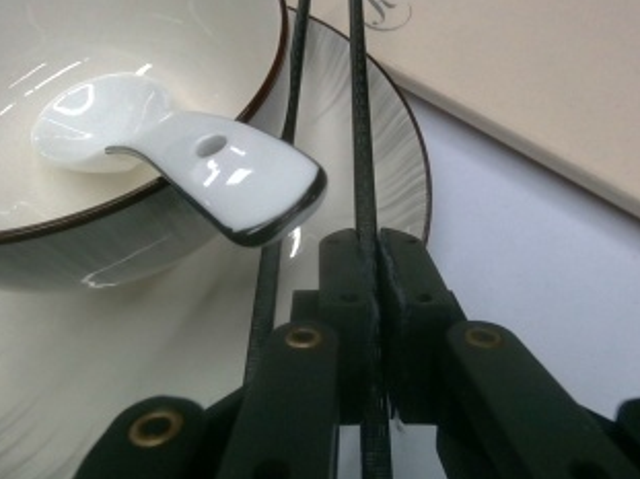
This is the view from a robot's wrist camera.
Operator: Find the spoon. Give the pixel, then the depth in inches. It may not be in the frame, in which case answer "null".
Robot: (x=198, y=163), 2.9 inches
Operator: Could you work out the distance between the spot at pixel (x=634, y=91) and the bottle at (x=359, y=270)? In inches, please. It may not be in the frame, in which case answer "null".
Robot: null
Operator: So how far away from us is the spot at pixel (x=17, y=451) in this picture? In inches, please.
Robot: 4.6 inches or so.
